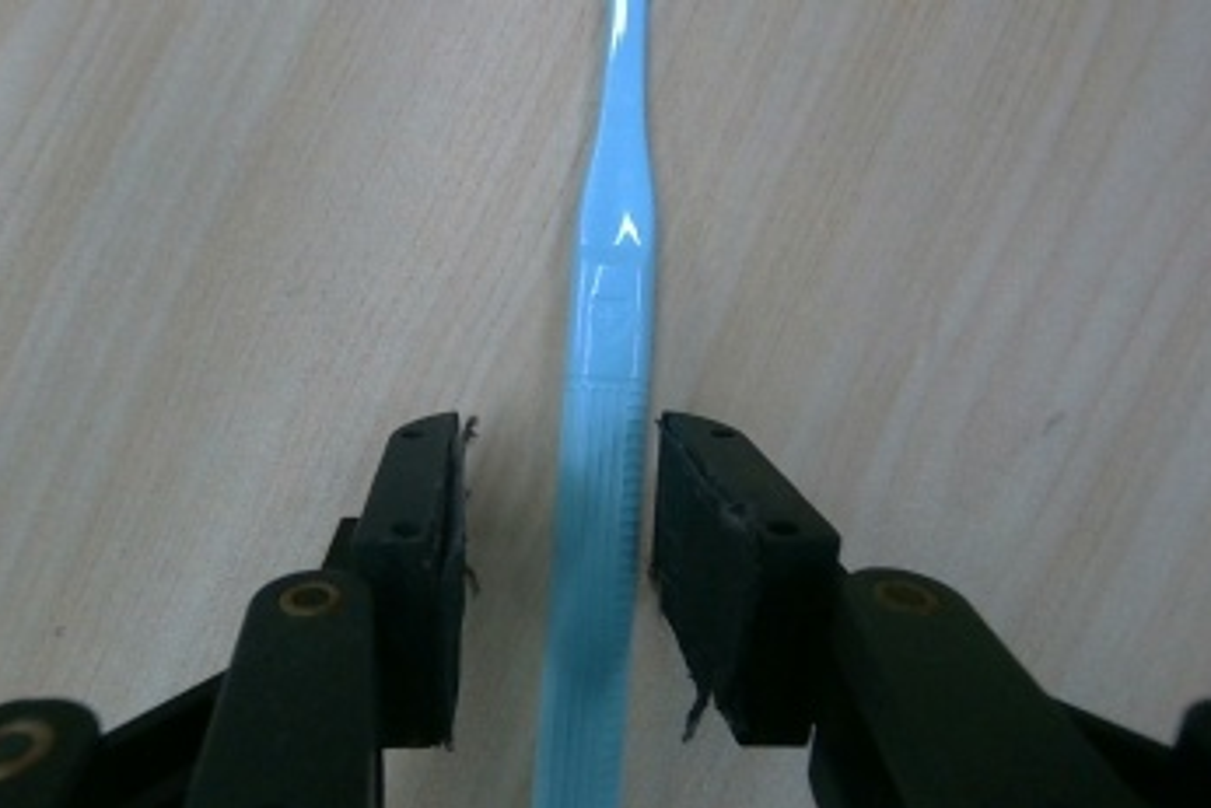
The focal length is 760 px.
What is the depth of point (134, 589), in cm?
11.5
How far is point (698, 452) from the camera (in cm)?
8.3
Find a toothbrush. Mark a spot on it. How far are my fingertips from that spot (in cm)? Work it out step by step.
Where the fingertips would meet: at (569, 463), depth ≈ 11.2 cm
Toothbrush: at (607, 393), depth ≈ 11.0 cm
Ahead = object depth - fingertip depth = 11.0 - 11.2 = -0.2 cm
Right of the fingertips ≈ 0.5 cm
Down from the fingertips ≈ -1.0 cm
Total distance = √(ahead² + right² + down²) = √((-0.2)² + 0.5² + (-1.0)²) = 1.1 cm
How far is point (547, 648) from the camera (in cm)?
11.1
